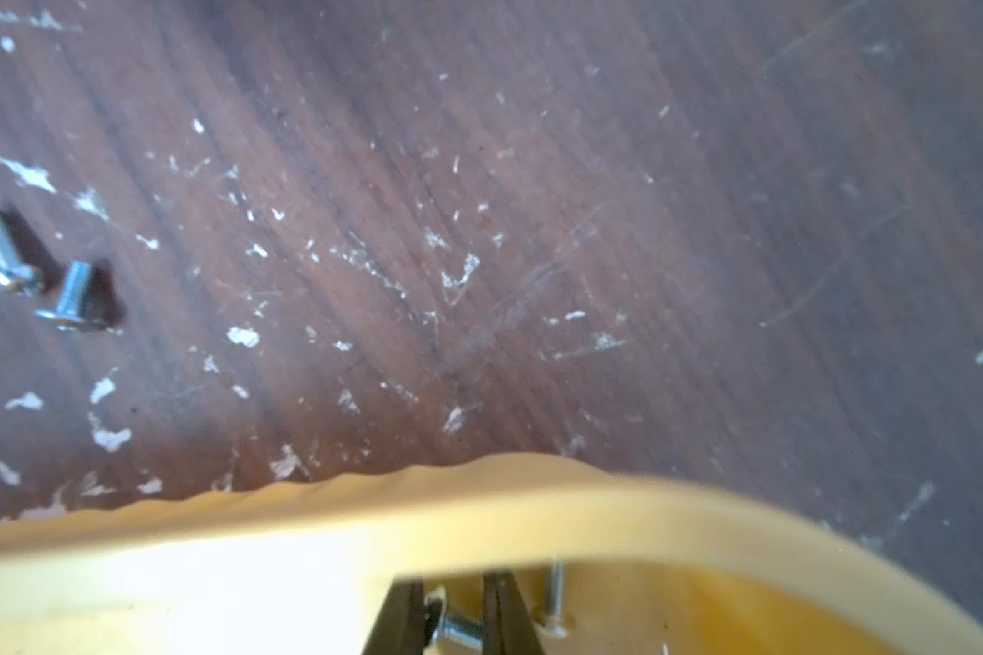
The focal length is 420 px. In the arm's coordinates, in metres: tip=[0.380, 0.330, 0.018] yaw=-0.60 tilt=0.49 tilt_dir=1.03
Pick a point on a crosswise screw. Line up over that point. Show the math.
Crosswise screw: at (455, 629)
Where the gripper would land: (446, 588)
Offset right in the picture ≈ 0.003 m
Offset up in the picture ≈ -0.008 m
Picture right, in the arm's axes = (cos(yaw), sin(yaw)) = (cos(-0.60), sin(-0.60)) = (0.825, -0.565)
Picture up, in the arm's axes = (-sin(yaw), cos(yaw)) = (0.565, 0.825)
Move = offset right × picture right + offset up × picture up = 0.003 × (0.825, -0.565) + (-0.008) × (0.565, 0.825) = (-0.002, -0.008) m
New position = tip + move = (0.380, 0.330) + (-0.002, -0.008) = (0.378, 0.322) m
Distance to move = √((-0.002)² + (-0.008)²) = 0.008 m
Lined up already (within 0.02 m)? 0.008 < 0.02, so yes
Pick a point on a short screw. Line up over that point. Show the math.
Short screw: at (72, 302)
Where the gripper would land: (446, 588)
Offset right in the picture ≈ -0.086 m
Offset up in the picture ≈ 0.062 m
Picture right, in the arm's axes = (cos(yaw), sin(yaw)) = (cos(-0.60), sin(-0.60)) = (0.825, -0.565)
Picture up, in the arm's axes = (-sin(yaw), cos(yaw)) = (0.565, 0.825)
Move = offset right × picture right + offset up × picture up = -0.086 × (0.825, -0.565) + 0.062 × (0.565, 0.825) = (-0.036, 0.100) m
New position = tip + move = (0.380, 0.330) + (-0.036, 0.100) = (0.344, 0.430) m
Distance to move = √((-0.036)² + 0.100²) = 0.106 m
Lined up already (within 0.02 m)? 0.106 ≥ 0.02, so no
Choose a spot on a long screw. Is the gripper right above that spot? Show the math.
Long screw: at (2, 249)
Where the gripper would land: (446, 588)
Offset right in the picture ≈ -0.107 m
Offset up in the picture ≈ 0.075 m
Picture right, in the arm's axes = (cos(yaw), sin(yaw)) = (cos(-0.60), sin(-0.60)) = (0.825, -0.565)
Picture up, in the arm's axes = (-sin(yaw), cos(yaw)) = (0.565, 0.825)
Move = offset right × picture right + offset up × picture up = -0.107 × (0.825, -0.565) + 0.075 × (0.565, 0.825) = (-0.046, 0.122) m
New position = tip + move = (0.380, 0.330) + (-0.046, 0.122) = (0.334, 0.452) m
Distance to move = √((-0.046)² + 0.122²) = 0.130 m
Lined up (within 0.02 m)? 0.130 ≥ 0.02, so no
